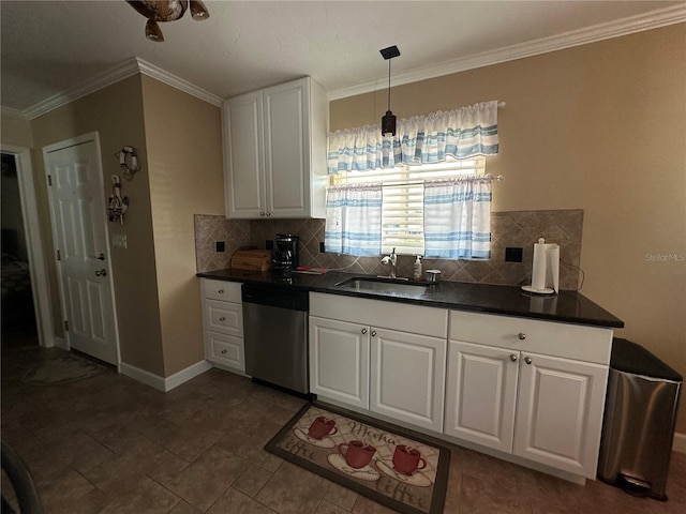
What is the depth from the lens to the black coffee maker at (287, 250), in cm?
246.9
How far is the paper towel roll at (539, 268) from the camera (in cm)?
169.0
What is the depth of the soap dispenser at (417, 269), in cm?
209.4
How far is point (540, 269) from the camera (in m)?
1.690
